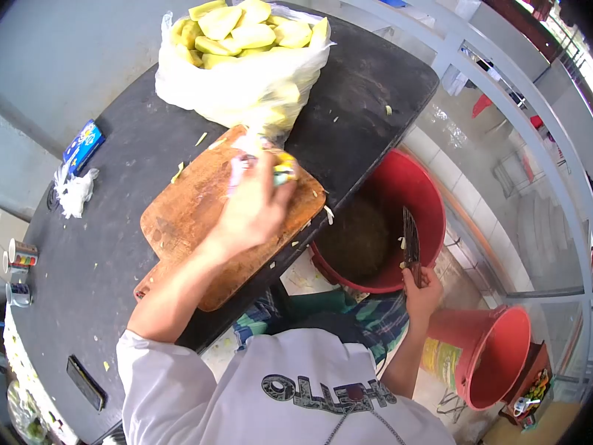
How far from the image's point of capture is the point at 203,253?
0.25 metres

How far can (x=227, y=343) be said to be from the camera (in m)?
0.99

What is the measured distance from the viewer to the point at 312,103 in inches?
17.94

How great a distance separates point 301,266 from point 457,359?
0.84 metres

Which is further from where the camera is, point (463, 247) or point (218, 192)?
point (463, 247)

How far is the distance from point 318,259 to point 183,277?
0.39m

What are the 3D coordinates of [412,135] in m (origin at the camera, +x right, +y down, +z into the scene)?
(0.688, -0.511, 1.147)

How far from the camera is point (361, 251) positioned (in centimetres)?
97.5

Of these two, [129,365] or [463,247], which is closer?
[129,365]

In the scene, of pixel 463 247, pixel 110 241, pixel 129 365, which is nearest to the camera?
pixel 129 365

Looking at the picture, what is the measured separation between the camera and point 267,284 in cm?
37.5

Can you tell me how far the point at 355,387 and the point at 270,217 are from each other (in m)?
0.25

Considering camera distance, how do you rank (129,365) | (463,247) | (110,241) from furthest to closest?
1. (463,247)
2. (110,241)
3. (129,365)

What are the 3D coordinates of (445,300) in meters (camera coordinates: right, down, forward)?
(0.902, 0.470, 1.094)

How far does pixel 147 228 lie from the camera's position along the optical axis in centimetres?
35.7

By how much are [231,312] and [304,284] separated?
725mm

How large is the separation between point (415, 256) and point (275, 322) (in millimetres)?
377

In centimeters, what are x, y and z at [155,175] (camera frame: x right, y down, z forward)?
(-30.5, -10.3, 41.9)

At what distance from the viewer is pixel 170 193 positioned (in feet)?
1.24

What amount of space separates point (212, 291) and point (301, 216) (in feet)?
0.62

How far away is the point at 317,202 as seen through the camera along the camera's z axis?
37.3cm

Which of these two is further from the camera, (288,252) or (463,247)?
(463,247)

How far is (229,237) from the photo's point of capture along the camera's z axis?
0.25m
